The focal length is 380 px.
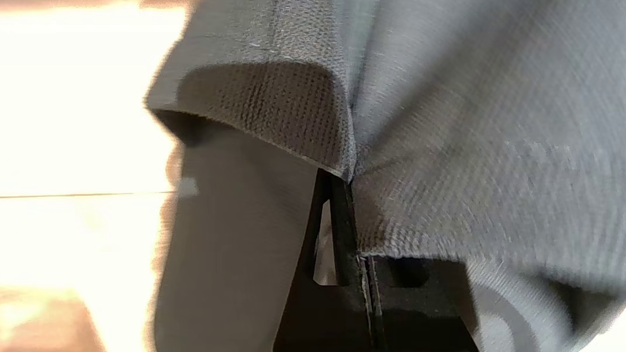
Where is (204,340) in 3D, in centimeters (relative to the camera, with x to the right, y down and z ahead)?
(-8.1, 12.3, 28.2)

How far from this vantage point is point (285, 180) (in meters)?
0.24

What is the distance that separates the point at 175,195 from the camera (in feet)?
0.83

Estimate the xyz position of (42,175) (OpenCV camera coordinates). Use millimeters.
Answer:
(-179, 0, 250)

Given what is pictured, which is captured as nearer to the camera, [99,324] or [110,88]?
[110,88]

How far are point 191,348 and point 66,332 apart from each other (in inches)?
3.84

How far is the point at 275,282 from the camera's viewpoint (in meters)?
0.26

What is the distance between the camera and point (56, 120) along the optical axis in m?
0.24

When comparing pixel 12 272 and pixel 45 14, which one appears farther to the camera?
pixel 12 272

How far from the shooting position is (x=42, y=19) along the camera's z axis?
0.22 meters

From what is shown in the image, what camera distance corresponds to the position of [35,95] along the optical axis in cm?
23.5

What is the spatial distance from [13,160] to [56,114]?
0.04 m

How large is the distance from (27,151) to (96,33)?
90mm

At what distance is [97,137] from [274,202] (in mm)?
121

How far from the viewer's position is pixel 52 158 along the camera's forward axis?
0.810 ft

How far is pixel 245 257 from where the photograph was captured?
0.856 ft

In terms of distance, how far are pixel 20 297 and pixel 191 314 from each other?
12.6 cm

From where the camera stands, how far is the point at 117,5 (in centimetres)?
22.2

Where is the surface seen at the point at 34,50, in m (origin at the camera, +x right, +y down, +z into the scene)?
(-0.166, -0.075, 0.227)
